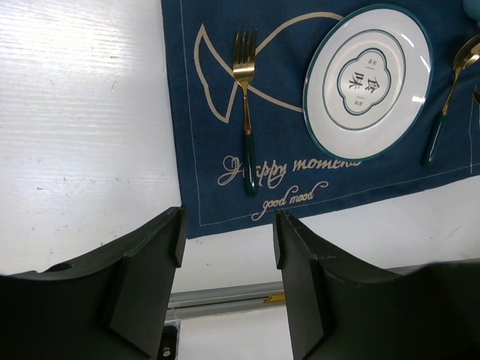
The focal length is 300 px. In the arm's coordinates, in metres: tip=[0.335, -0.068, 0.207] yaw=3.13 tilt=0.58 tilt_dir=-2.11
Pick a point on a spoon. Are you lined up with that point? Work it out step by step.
Spoon: at (467, 55)
Going straight down, the gripper lands at: (180, 133)
Error right in the picture ≈ 0.365 m
Error up in the picture ≈ 0.082 m
Picture right, in the arm's axes = (cos(yaw), sin(yaw)) = (cos(3.13), sin(3.13)) = (-1.000, 0.012)
Picture up, in the arm's axes = (-sin(yaw), cos(yaw)) = (-0.012, -1.000)
Move = error right × picture right + error up × picture up = 0.365 × (-1.000, 0.012) + 0.082 × (-0.012, -1.000) = (-0.366, -0.078) m
New position = tip + move = (0.335, -0.068) + (-0.366, -0.078) = (-0.031, -0.146) m
Distance to move = √((-0.366)² + (-0.078)²) = 0.374 m
Lined up (within 0.02 m)? 0.374 ≥ 0.02, so no
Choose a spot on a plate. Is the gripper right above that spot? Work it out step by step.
Plate: at (369, 79)
Going straight down, the gripper lands at: (180, 133)
Error right in the picture ≈ 0.231 m
Error up in the picture ≈ 0.055 m
Picture right, in the arm's axes = (cos(yaw), sin(yaw)) = (cos(3.13), sin(3.13)) = (-1.000, 0.012)
Picture up, in the arm's axes = (-sin(yaw), cos(yaw)) = (-0.012, -1.000)
Move = error right × picture right + error up × picture up = 0.231 × (-1.000, 0.012) + 0.055 × (-0.012, -1.000) = (-0.232, -0.052) m
New position = tip + move = (0.335, -0.068) + (-0.232, -0.052) = (0.103, -0.120) m
Distance to move = √((-0.232)² + (-0.052)²) = 0.238 m
Lined up (within 0.02 m)? 0.238 ≥ 0.02, so no
